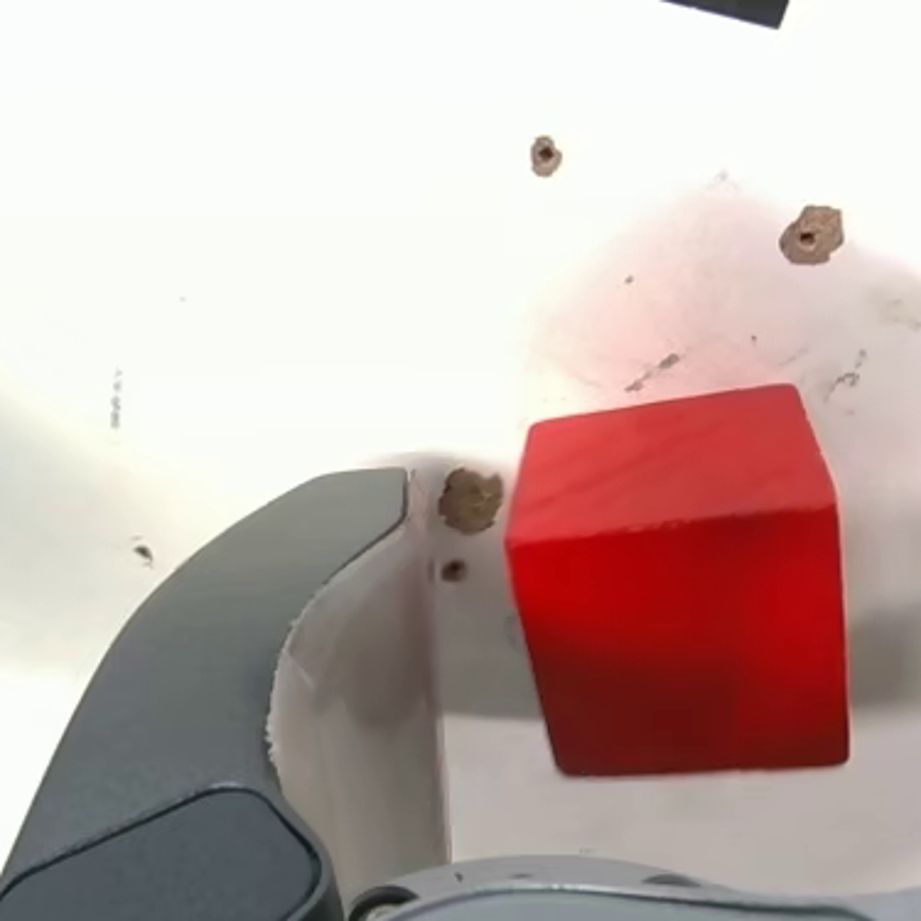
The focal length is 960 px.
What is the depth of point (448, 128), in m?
0.134
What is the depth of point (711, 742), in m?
0.122
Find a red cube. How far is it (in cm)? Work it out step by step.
Position in the image: (681, 580)
Edges: (511, 595), (844, 573)
Size in pixels = sqrt((844 - 511)**2 + (595 - 573)**2) = 334 px
Real size ~ 3.9 cm
Depth = focal length * real size / size in pixels = 960 * 3.9 / 334 = 11.2 cm
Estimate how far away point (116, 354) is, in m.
0.162
